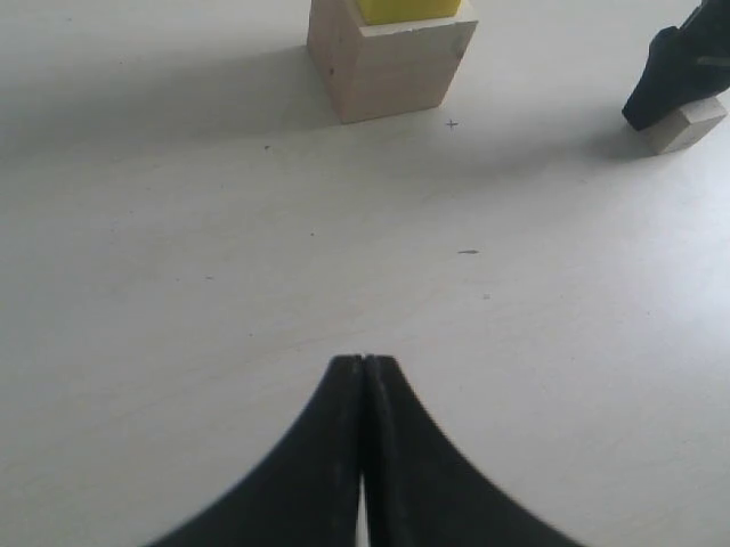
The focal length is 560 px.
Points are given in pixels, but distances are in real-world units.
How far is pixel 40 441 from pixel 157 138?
0.615 ft

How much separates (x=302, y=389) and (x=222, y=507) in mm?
245

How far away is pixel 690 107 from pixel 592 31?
12.2 cm

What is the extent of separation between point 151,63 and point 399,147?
0.180 m

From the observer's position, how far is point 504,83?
0.440 m

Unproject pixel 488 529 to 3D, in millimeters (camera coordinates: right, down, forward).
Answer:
(14, 30, 61)

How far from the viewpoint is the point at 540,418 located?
320 mm

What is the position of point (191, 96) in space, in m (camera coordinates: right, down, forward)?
(-0.116, -0.103, 0.381)

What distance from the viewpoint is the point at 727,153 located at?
447mm

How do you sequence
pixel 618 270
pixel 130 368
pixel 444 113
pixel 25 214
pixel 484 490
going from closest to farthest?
pixel 484 490, pixel 130 368, pixel 25 214, pixel 618 270, pixel 444 113

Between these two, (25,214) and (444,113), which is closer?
(25,214)

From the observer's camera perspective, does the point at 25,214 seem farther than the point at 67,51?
No

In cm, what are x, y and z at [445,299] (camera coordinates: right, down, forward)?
(5.1, 3.1, 34.5)

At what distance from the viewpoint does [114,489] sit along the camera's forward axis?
26.9cm

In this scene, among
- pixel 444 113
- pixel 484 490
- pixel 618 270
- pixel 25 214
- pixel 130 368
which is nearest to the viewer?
pixel 484 490

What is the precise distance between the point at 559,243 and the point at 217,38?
0.925 ft

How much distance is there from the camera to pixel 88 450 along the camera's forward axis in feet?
0.899

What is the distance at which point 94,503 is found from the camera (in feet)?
0.868

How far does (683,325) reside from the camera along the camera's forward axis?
0.366 metres

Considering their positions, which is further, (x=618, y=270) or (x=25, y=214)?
(x=618, y=270)

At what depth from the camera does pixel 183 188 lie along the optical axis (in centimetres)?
34.8

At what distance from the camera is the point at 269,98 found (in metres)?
0.393

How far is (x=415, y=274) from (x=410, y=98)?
13.0 cm
